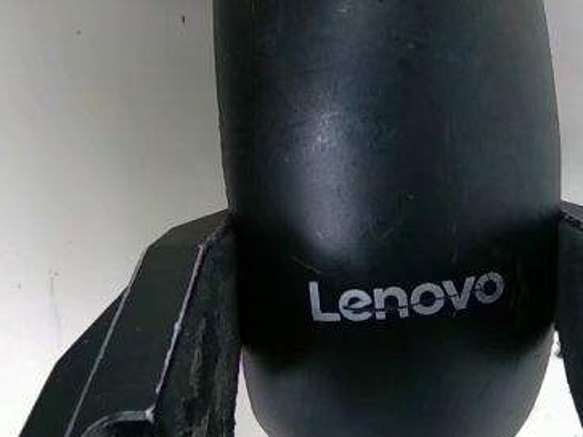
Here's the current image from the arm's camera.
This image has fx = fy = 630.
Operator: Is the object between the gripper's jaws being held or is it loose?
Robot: It appears to be held
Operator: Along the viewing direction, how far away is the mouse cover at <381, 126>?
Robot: Approximately 8.2 centimetres
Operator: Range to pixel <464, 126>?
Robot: Approximately 8.2 centimetres
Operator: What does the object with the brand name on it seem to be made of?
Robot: Black plastic
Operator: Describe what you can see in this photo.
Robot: A smooth, rounded black object with a light-coloured Lenovo logo, which looks like a computer mouse, sits between two black gripper fingers. Its surface has some scuffs and scratches. Behind it is a plain, pale surface with a few small dark specks.
